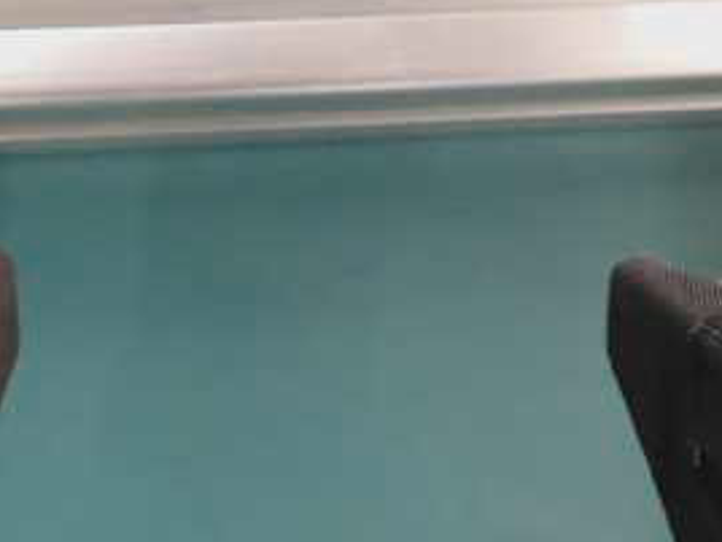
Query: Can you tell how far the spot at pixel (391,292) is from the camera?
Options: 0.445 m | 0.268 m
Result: 0.268 m
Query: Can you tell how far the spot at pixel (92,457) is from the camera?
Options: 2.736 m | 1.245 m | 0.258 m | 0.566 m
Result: 0.258 m
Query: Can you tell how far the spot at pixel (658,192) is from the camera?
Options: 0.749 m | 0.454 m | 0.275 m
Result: 0.275 m
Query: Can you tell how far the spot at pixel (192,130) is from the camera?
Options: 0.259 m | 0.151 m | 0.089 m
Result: 0.259 m
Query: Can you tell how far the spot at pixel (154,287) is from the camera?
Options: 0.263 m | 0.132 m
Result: 0.263 m
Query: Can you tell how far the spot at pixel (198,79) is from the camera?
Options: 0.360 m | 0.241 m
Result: 0.241 m
